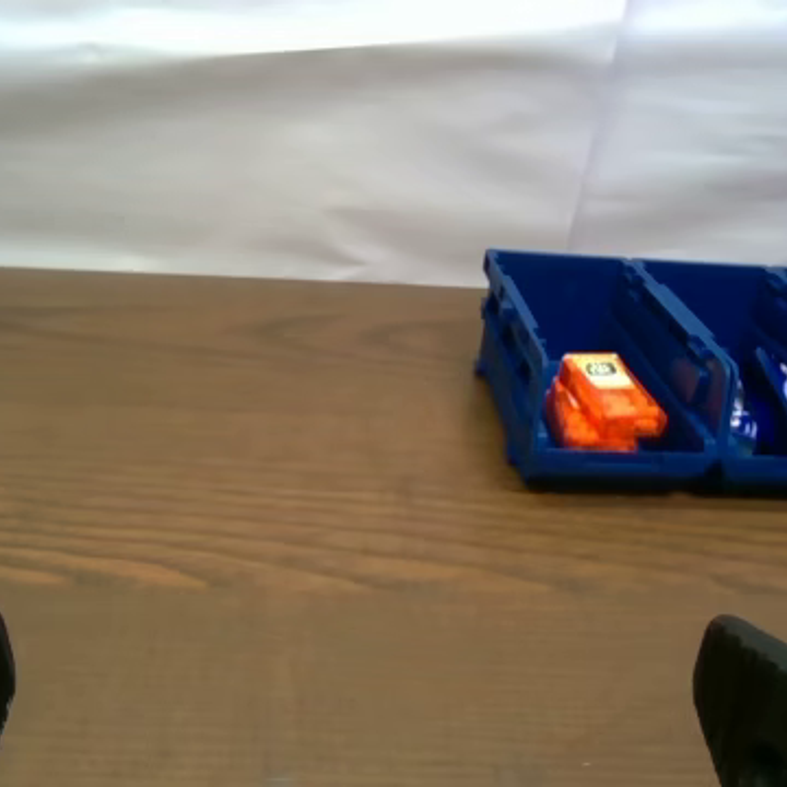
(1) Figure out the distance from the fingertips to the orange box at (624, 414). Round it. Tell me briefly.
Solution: 13 inches, roughly.
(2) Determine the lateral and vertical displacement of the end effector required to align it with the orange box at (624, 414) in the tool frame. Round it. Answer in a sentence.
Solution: The gripper should go 5 inches right and 4 inches down.
